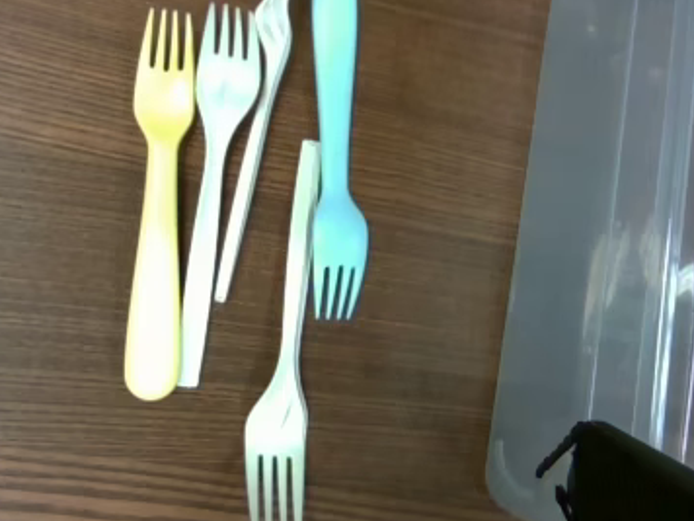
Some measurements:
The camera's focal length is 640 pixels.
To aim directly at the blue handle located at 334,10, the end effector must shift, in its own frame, up.
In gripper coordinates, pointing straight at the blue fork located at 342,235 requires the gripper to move down.
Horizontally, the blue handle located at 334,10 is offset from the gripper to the right.
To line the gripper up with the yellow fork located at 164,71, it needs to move 1.8 in left.
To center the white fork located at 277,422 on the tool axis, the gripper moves 0.1 in right and 4.6 in down.
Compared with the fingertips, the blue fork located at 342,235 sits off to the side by 1.2 in right.
